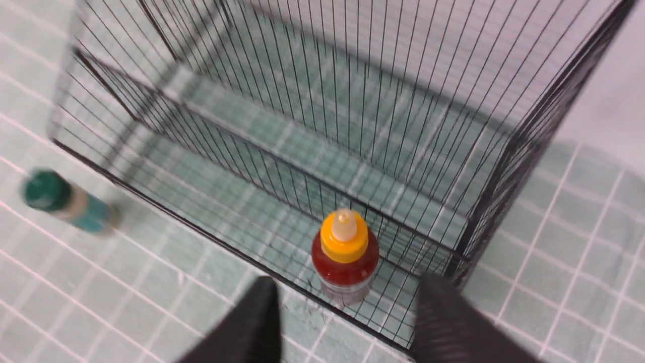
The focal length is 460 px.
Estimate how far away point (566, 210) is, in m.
0.483
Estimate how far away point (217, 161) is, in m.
0.490
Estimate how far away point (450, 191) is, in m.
0.487
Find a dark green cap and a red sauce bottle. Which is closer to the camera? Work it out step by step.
Dark green cap: at (48, 188), depth ≈ 40.8 cm
Red sauce bottle: at (345, 245), depth ≈ 30.8 cm
Compare the depths: 30.8 < 40.8
Answer: red sauce bottle
